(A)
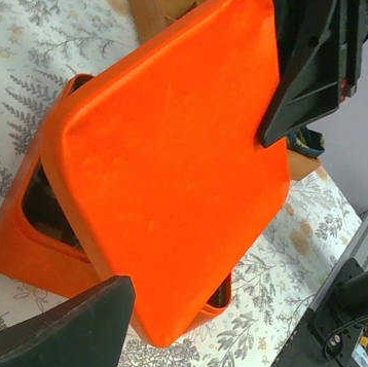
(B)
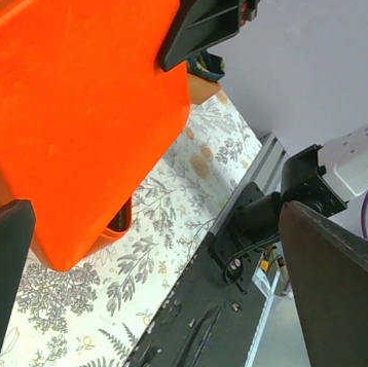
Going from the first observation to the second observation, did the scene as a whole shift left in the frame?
Yes
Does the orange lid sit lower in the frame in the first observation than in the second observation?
Yes
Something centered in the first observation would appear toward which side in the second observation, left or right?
Left
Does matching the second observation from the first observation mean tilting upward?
No
